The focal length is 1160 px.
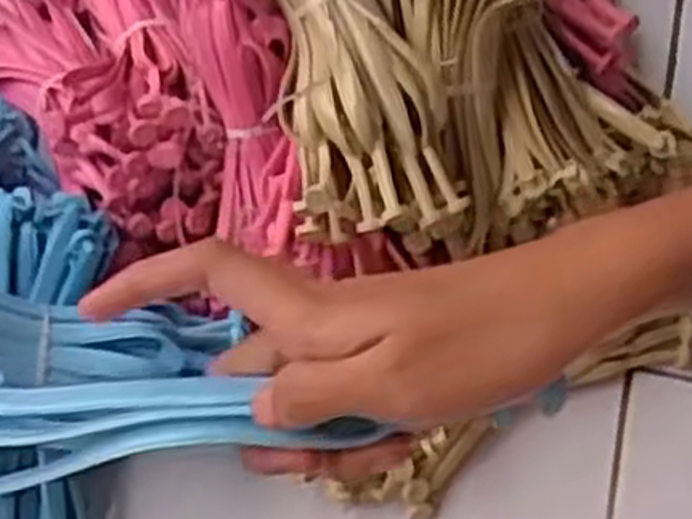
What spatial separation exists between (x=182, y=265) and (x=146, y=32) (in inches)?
12.04

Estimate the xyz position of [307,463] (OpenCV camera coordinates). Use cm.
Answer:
(-1.1, 6.0, 34.9)

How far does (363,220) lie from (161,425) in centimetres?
19.2

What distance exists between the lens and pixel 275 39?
553 millimetres

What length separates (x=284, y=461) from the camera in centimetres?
35.0

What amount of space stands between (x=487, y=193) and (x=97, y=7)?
251 mm

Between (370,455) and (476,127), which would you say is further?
(476,127)

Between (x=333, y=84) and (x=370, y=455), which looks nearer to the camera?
(x=370, y=455)

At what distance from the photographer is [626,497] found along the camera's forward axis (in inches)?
22.64

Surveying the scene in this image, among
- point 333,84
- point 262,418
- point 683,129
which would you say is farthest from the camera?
point 683,129

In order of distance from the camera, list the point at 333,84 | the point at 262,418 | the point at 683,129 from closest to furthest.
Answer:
the point at 262,418
the point at 333,84
the point at 683,129

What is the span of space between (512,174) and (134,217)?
7.43 inches

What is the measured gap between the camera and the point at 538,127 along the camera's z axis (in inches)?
22.67

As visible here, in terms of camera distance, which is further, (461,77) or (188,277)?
(461,77)

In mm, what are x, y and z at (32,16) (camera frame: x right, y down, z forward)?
(-175, -137, 669)

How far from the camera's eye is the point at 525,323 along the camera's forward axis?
310 mm

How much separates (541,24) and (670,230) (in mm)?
286

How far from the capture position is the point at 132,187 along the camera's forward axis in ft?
1.900

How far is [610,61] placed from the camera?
1.954ft

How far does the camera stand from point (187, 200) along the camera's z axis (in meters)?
0.605

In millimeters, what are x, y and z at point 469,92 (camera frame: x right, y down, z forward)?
(59, -80, 550)

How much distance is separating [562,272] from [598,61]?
310 mm

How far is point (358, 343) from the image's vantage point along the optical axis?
31.4cm
